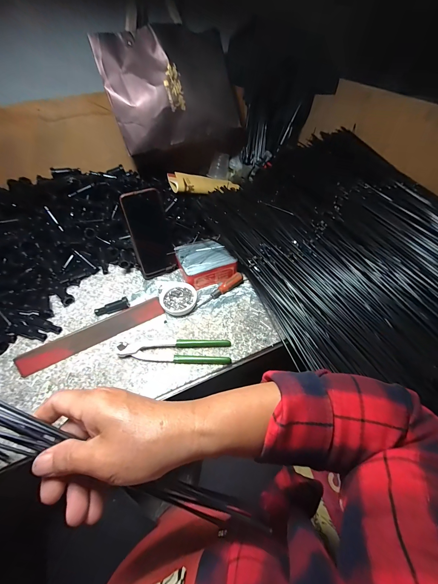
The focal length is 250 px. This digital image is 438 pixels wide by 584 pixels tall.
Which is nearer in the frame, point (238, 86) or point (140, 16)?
point (140, 16)

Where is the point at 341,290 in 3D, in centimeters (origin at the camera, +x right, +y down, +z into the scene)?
(21.2, -0.3, 44.1)

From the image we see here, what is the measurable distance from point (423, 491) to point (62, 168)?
0.851 m

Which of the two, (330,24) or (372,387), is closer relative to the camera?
(372,387)

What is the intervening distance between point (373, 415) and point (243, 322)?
0.999 feet

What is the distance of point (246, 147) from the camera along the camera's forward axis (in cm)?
71.1

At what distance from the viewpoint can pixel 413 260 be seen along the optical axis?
15.85 inches

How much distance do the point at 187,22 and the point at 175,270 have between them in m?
0.635

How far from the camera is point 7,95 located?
62.6cm

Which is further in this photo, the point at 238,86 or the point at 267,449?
the point at 238,86

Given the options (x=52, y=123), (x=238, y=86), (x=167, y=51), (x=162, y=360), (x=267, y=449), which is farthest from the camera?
(x=238, y=86)

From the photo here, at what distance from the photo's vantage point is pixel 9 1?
23.22 inches

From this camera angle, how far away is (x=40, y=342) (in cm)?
48.8

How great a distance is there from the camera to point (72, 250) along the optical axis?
584mm

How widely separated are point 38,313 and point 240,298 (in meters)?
0.413

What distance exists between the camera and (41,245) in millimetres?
566

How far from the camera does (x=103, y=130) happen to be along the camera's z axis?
25.77 inches

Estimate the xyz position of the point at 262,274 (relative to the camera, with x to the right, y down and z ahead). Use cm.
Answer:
(8.6, -3.4, 50.1)

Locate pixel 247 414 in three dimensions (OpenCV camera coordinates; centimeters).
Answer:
(2.2, 9.7, 20.0)

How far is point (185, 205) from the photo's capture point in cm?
68.1

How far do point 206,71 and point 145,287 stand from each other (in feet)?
1.619

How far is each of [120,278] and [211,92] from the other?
1.553 feet

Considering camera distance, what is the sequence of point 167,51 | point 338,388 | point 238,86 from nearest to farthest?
point 338,388 < point 167,51 < point 238,86
